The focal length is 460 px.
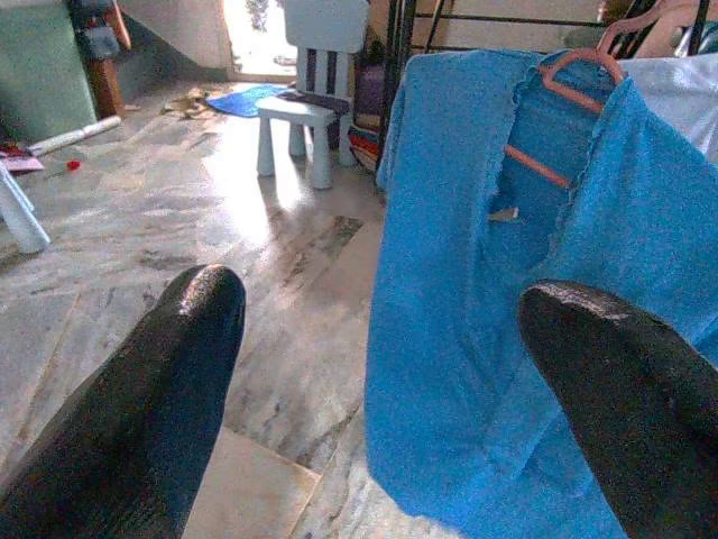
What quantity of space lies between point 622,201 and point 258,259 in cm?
113.3

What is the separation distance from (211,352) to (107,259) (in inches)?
56.84

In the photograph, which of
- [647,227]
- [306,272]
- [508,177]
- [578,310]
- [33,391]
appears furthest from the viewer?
[306,272]

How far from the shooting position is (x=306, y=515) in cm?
82.0

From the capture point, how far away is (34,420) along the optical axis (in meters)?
0.919

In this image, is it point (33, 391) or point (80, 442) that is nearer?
point (80, 442)

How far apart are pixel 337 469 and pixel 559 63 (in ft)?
2.579

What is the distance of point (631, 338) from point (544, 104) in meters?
0.376

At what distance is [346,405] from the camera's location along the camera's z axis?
987mm

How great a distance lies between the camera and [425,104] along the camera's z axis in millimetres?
466

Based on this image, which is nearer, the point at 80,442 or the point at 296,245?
the point at 80,442

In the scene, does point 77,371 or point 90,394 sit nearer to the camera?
point 90,394

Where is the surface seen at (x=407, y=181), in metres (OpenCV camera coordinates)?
(0.047, -0.096, 0.498)

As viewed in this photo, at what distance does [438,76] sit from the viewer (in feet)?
1.474

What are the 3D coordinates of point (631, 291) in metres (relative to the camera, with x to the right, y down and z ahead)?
(0.214, 0.018, 0.363)

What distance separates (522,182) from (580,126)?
6.6 cm

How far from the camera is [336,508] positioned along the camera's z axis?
2.727ft

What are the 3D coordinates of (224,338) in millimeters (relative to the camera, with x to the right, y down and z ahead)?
(-27, 13, 87)

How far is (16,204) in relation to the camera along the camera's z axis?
4.115 feet

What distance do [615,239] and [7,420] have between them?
1.127 meters

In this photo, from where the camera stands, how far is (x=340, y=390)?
40.01 inches

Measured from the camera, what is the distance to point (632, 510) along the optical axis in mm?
69

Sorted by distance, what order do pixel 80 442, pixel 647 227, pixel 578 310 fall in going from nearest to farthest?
pixel 80 442 < pixel 578 310 < pixel 647 227
